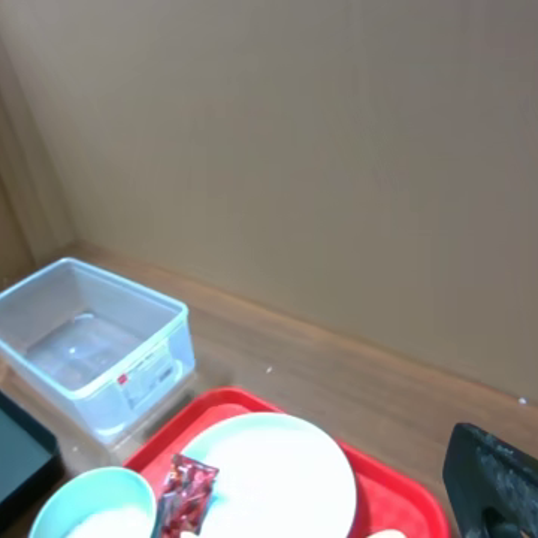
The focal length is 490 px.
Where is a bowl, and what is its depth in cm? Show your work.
Pixel: (109, 487)
Edges: (47, 502), (156, 502)
Apparent span = 156 - 47 = 109 px
True span ≈ 10.8 cm
Depth = focal length * true span / apparent span = 490 * 10.8 / 109 = 48.6 cm
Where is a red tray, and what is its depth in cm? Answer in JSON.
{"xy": [399, 507], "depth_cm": 43.8}
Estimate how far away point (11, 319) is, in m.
0.763
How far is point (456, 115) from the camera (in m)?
0.420
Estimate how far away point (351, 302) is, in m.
0.619
